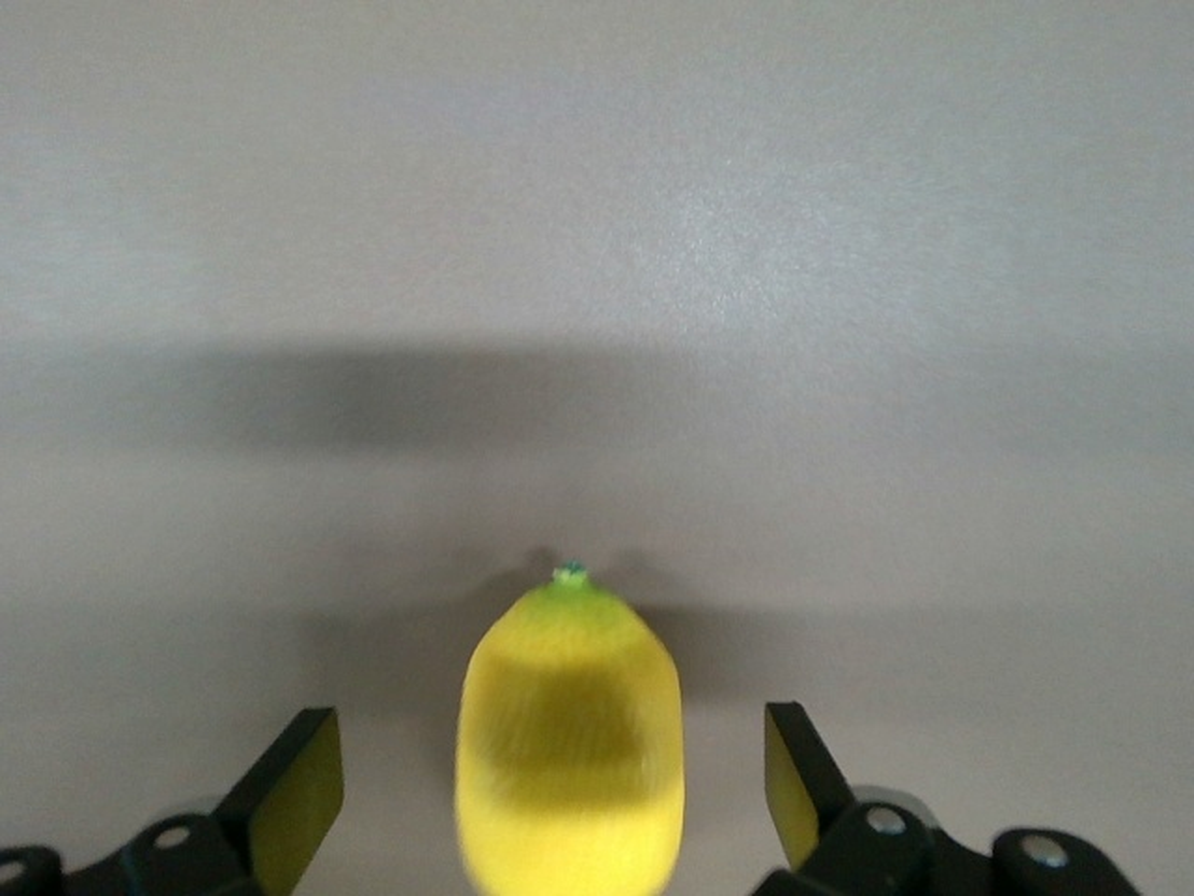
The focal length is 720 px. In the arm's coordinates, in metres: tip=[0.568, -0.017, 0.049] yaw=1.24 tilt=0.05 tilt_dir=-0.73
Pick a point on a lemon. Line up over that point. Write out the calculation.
Lemon: pixel (569, 749)
Where the gripper would land: (553, 713)
Error right in the image ≈ 0.004 m
Error up in the image ≈ -0.004 m
Image right, in the arm's axes = (cos(yaw), sin(yaw)) = (cos(1.24), sin(1.24)) = (0.325, 0.946)
Image up, in the arm's axes = (-sin(yaw), cos(yaw)) = (-0.946, 0.325)
Move = error right * image right + error up * image up = 0.004 * (0.325, 0.946) + (-0.004) * (-0.946, 0.325) = (0.005, 0.002) m
New position = tip + move = (0.568, -0.017) + (0.005, 0.002) = (0.573, -0.015) m
Distance to move = sqrt(0.005^2 + 0.002^2) = 0.005 m
Lined up to begin with (within 0.02 m)? 0.005 < 0.02, so yes
